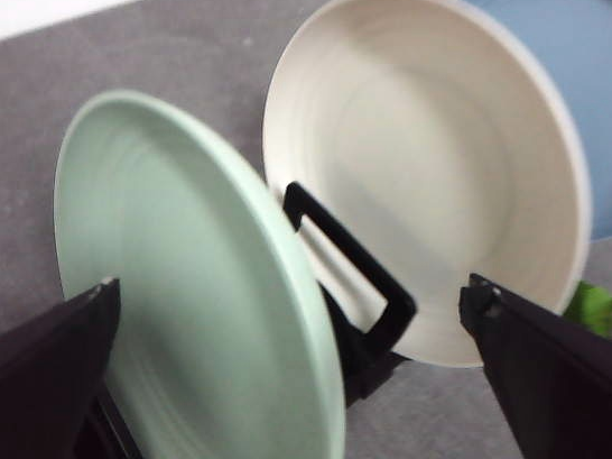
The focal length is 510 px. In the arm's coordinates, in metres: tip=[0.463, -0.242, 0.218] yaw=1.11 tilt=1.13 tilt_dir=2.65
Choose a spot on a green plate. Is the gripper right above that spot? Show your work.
Green plate: pixel (224, 369)
Spot straight below the gripper: (284, 395)
Gap right in the image ≈ -0.024 m
Gap up in the image ≈ 0.026 m
Image right, in the arm's axes = (cos(yaw), sin(yaw)) = (cos(1.11), sin(1.11)) = (0.445, 0.896)
Image up, in the arm's axes = (-sin(yaw), cos(yaw)) = (-0.896, 0.445)
Move = gap right × image right + gap up × image up = -0.024 × (0.445, 0.896) + 0.026 × (-0.896, 0.445) = (-0.034, -0.010) m
Target = tip + move = (0.463, -0.242) + (-0.034, -0.010) = (0.429, -0.252) m
Length of the move = √((-0.034)² + (-0.010)²) = 0.035 m
Lined up (within 0.02 m)? 0.035 ≥ 0.02, so no
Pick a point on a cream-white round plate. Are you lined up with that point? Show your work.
Cream-white round plate: pixel (418, 121)
Spot straight below the gripper: (284, 395)
Gap right in the image ≈ 0.069 m
Gap up in the image ≈ 0.142 m
Image right, in the arm's axes = (cos(yaw), sin(yaw)) = (cos(1.11), sin(1.11)) = (0.445, 0.896)
Image up, in the arm's axes = (-sin(yaw), cos(yaw)) = (-0.896, 0.445)
Move = gap right × image right + gap up × image up = 0.069 × (0.445, 0.896) + 0.142 × (-0.896, 0.445) = (-0.097, 0.125) m
Target = tip + move = (0.463, -0.242) + (-0.097, 0.125) = (0.366, -0.117) m
Length of the move = √((-0.097)² + 0.125²) = 0.158 m
Lined up (within 0.02 m)? 0.158 ≥ 0.02, so no
